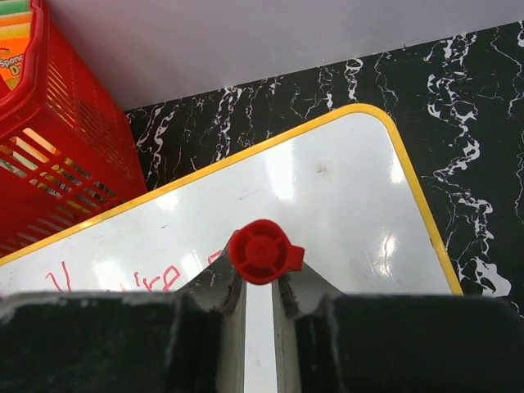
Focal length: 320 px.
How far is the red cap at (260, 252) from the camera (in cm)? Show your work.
Real size ≈ 1.6 cm
Endpoints: (232, 263), (289, 241)
Size in the image = √((289 - 232)² + (263 - 241)²) = 61 px
Depth = focal length × real size / size in the image = 320 × 1.6 / 61 = 8.4 cm
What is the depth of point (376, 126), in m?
0.20
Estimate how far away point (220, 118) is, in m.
0.55
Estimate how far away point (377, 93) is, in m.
0.45
